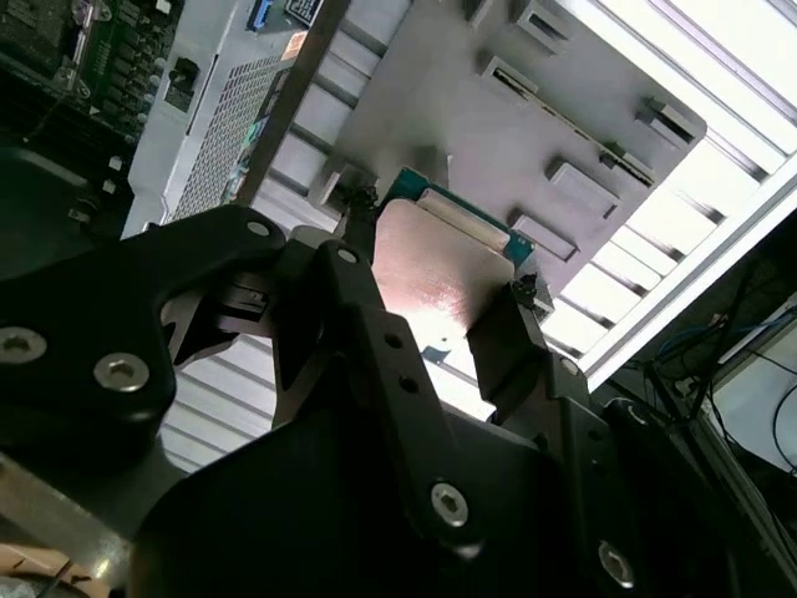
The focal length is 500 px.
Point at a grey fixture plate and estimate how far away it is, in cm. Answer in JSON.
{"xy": [430, 96], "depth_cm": 34.4}
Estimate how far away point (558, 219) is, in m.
0.381
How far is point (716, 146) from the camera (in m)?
0.353
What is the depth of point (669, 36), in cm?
32.1
